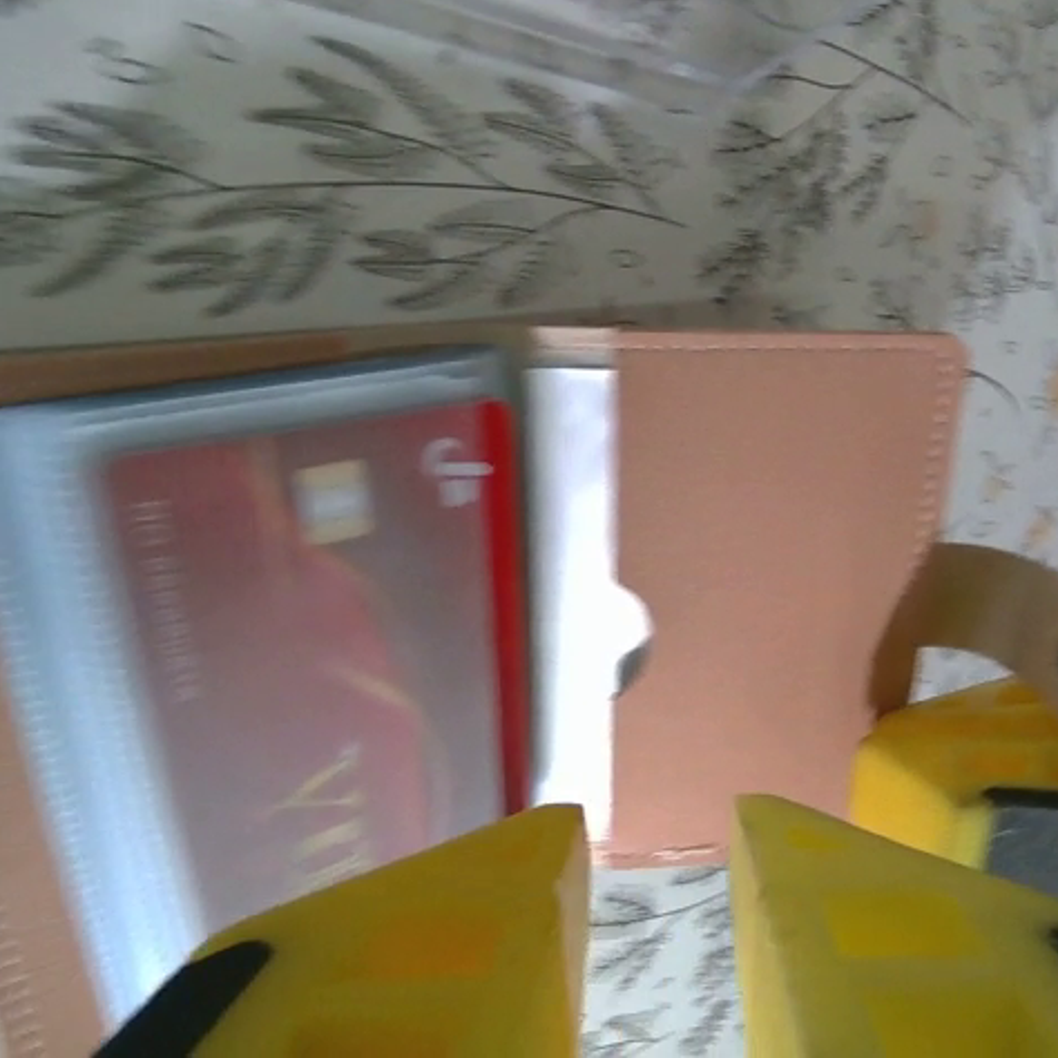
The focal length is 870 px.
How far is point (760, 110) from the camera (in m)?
0.165
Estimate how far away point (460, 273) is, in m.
0.136
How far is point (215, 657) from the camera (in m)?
0.114
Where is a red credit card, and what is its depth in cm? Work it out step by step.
Location: (326, 590)
Edges: (148, 695), (524, 632)
Span in the image = √((524 − 148)² + (695 − 632)²) = 381 px
Actual span ≈ 5.4 cm
Depth = focal length × actual span / span in the image = 870 × 5.4 / 381 = 12.3 cm
